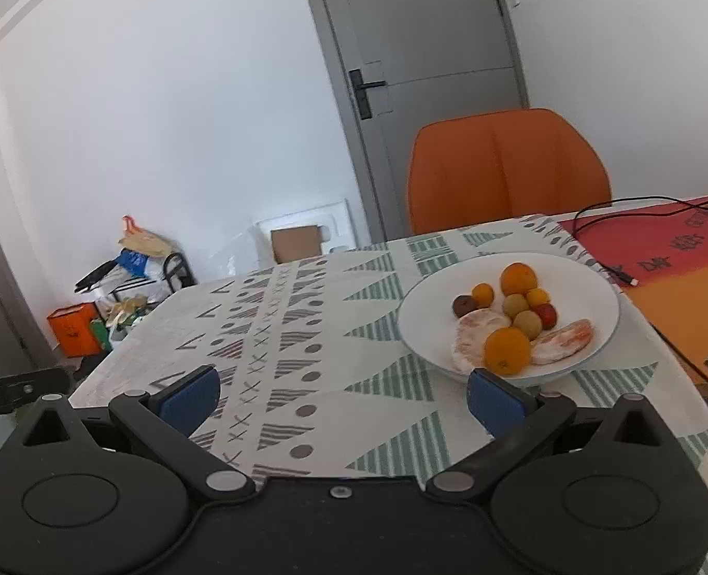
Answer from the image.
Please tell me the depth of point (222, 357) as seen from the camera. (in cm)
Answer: 42.4 centimeters
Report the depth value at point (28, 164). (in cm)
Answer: 170.1 centimeters
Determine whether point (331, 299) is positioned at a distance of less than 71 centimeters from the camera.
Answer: yes
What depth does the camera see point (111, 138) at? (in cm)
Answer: 165.9 centimeters
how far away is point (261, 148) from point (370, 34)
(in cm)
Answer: 73.2 centimeters
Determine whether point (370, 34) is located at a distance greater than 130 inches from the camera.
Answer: no
